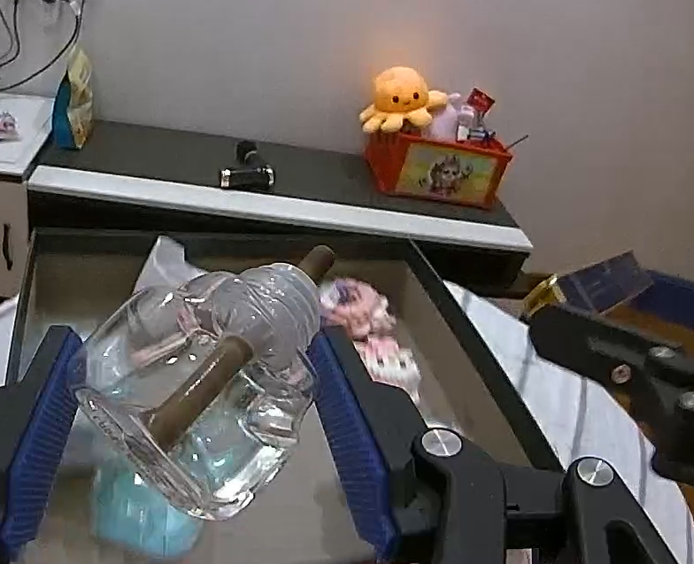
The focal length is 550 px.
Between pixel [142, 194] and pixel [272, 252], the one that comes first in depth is pixel [272, 252].
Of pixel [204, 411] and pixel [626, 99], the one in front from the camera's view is pixel [204, 411].
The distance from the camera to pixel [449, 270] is 131.5cm.
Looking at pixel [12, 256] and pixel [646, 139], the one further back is pixel [646, 139].
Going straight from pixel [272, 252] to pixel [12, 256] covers 94.5cm.
